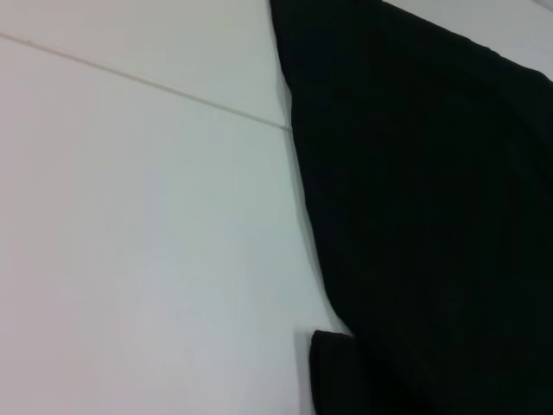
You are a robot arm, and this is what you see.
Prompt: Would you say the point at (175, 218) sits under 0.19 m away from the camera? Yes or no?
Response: No

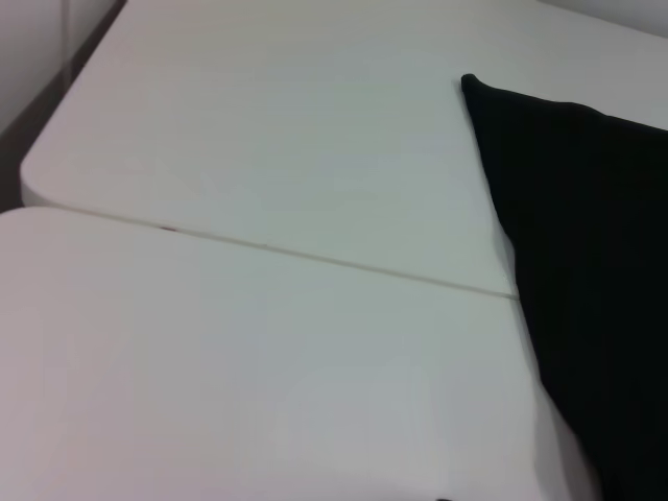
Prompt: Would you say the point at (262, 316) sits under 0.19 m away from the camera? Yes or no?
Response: No

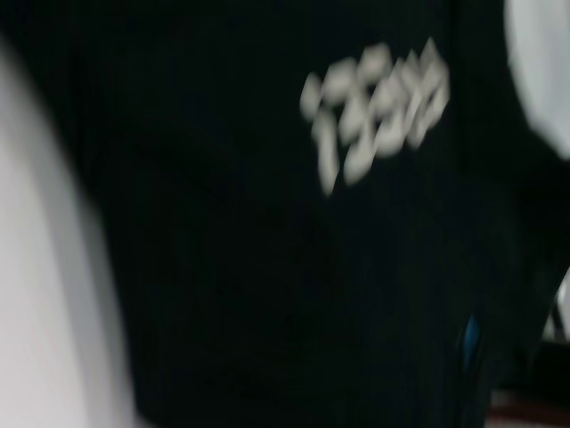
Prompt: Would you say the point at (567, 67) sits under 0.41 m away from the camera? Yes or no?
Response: No

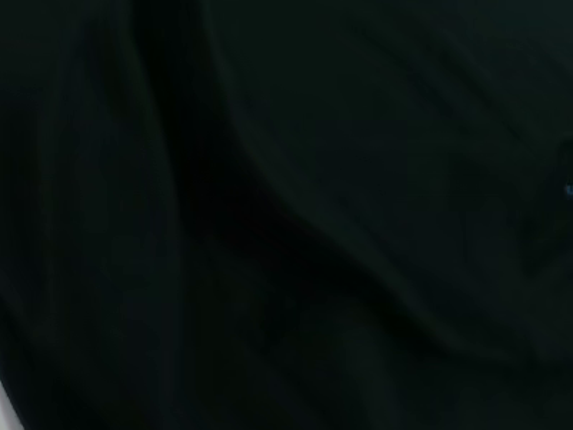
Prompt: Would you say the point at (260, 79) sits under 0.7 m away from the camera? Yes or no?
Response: Yes

